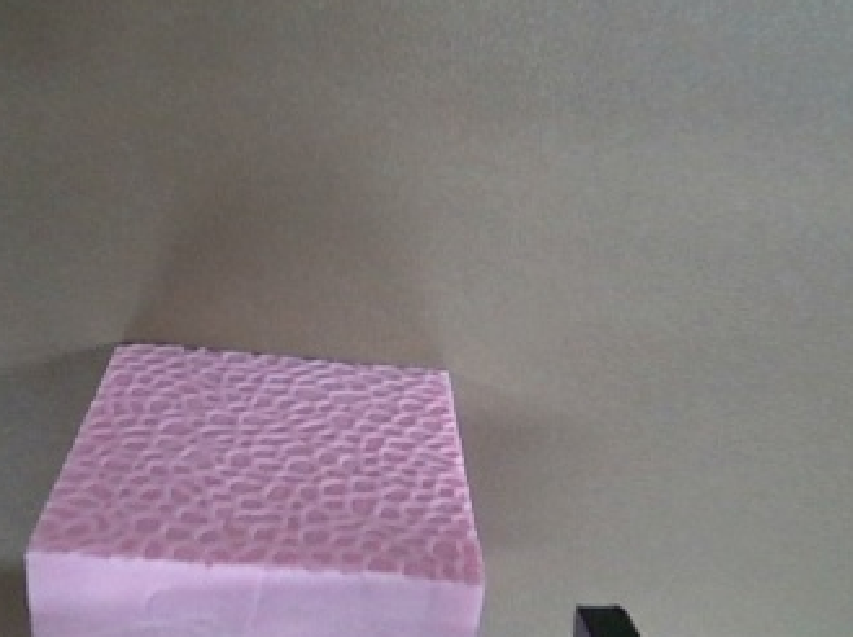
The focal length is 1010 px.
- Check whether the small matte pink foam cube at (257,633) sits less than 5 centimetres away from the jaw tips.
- Yes
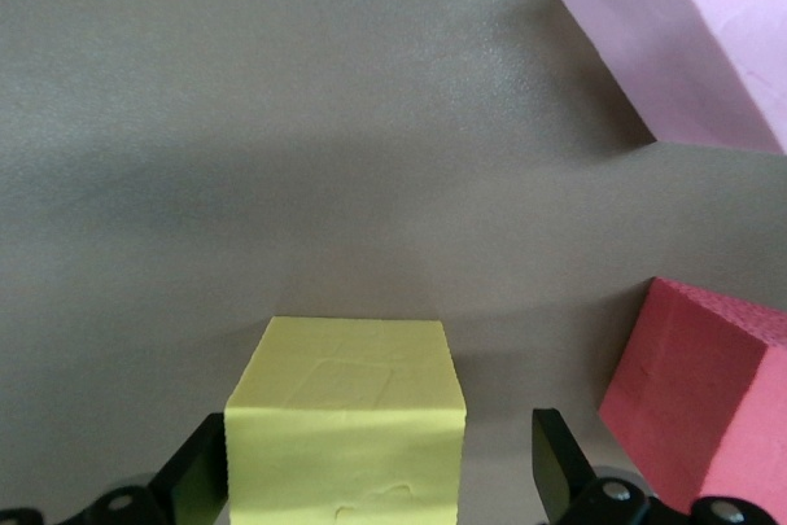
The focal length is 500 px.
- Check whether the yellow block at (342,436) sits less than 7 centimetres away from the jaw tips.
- Yes
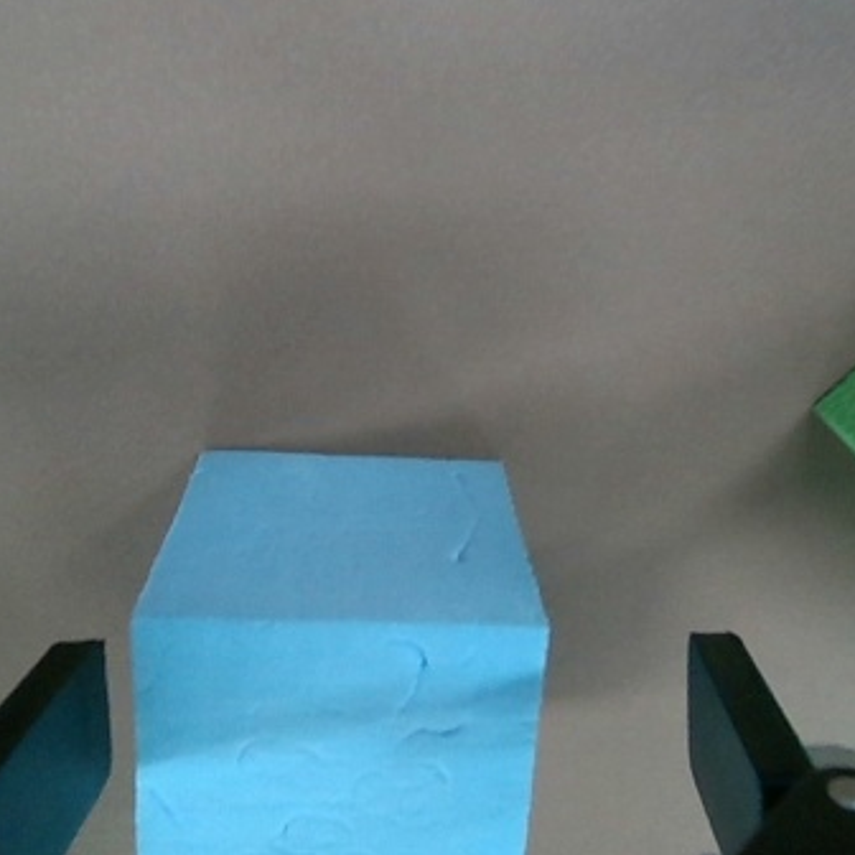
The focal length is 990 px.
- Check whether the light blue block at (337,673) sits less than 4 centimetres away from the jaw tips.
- Yes
